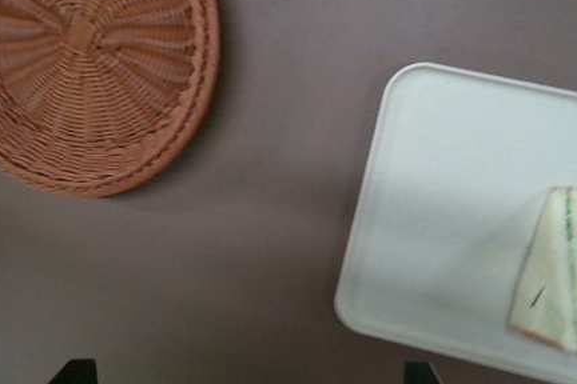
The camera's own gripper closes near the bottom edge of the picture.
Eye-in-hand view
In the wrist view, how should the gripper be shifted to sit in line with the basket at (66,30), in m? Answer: left: 0.204 / up: 0.158
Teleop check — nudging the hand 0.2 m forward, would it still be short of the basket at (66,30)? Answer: Yes.
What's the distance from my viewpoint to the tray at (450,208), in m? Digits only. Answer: 0.482
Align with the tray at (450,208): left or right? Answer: right
